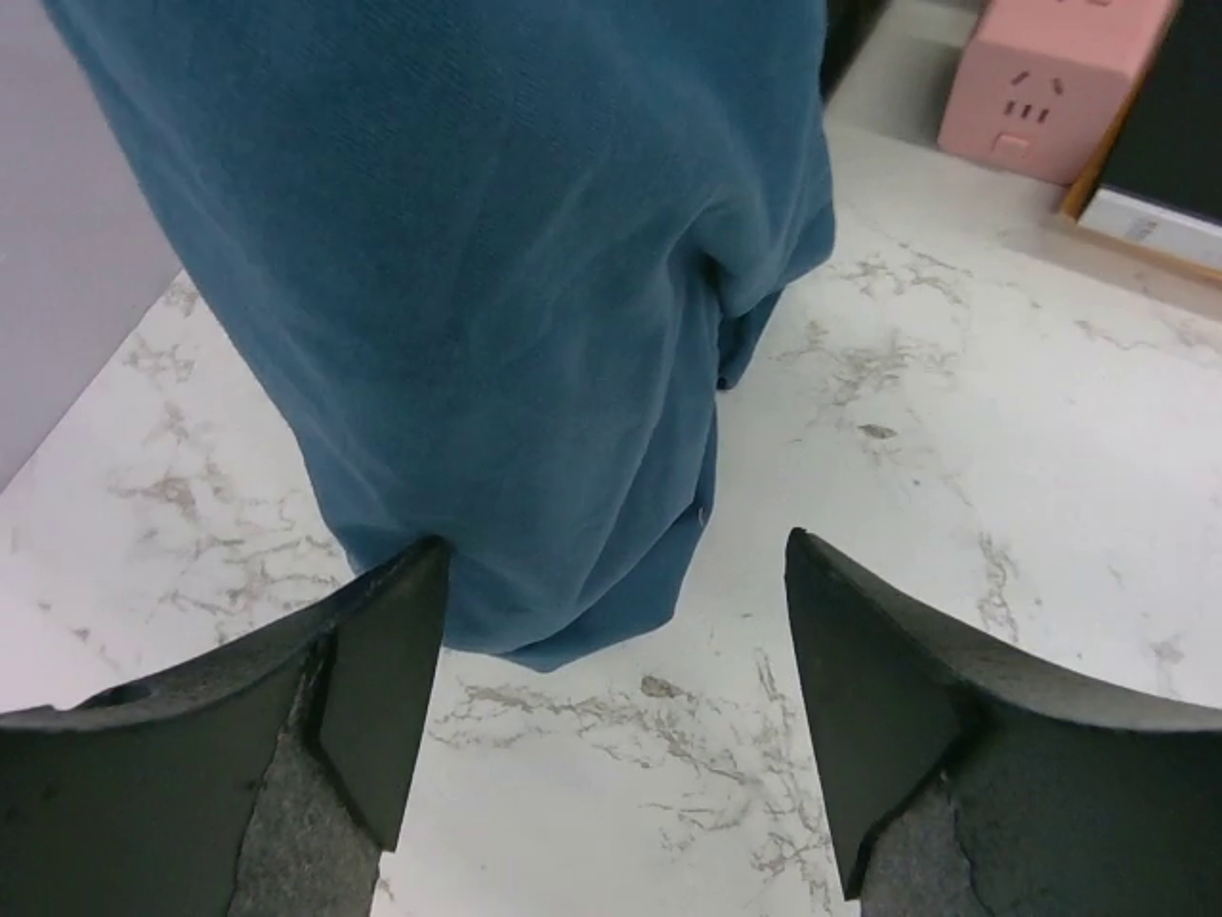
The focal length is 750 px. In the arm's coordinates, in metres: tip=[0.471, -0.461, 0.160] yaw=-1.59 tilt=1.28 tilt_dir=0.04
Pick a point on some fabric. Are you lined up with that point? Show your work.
Fabric: at (489, 237)
Going straight down, the gripper lands at: (692, 656)
Offset right in the image: about -0.002 m
Offset up in the image: about 0.024 m
Image right, in the arm's axes = (cos(yaw), sin(yaw)) = (cos(-1.59), sin(-1.59)) = (-0.019, -1.000)
Image up, in the arm's axes = (-sin(yaw), cos(yaw)) = (1.000, -0.019)
Move = offset right * image right + offset up * image up = -0.002 * (-0.019, -1.000) + 0.024 * (1.000, -0.019) = (0.024, 0.002) m
Goal = tip + move = (0.471, -0.461) + (0.024, 0.002) = (0.495, -0.459) m
Distance to move = sqrt(0.024^2 + 0.002^2) = 0.024 m
Lined up (within 0.02 m)? 0.024 >= 0.02, so no
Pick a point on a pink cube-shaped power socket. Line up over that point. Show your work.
Pink cube-shaped power socket: at (1051, 67)
Going straight down, the gripper lands at: (692, 656)
Offset right in the image: about 0.144 m
Offset up in the image: about 0.196 m
Image right, in the arm's axes = (cos(yaw), sin(yaw)) = (cos(-1.59), sin(-1.59)) = (-0.019, -1.000)
Image up, in the arm's axes = (-sin(yaw), cos(yaw)) = (1.000, -0.019)
Move = offset right * image right + offset up * image up = 0.144 * (-0.019, -1.000) + 0.196 * (1.000, -0.019) = (0.193, -0.148) m
Goal = tip + move = (0.471, -0.461) + (0.193, -0.148) = (0.664, -0.609) m
Distance to move = sqrt(0.193^2 + (-0.148)^2) = 0.243 m
Lined up already (within 0.02 m)? 0.243 >= 0.02, so no
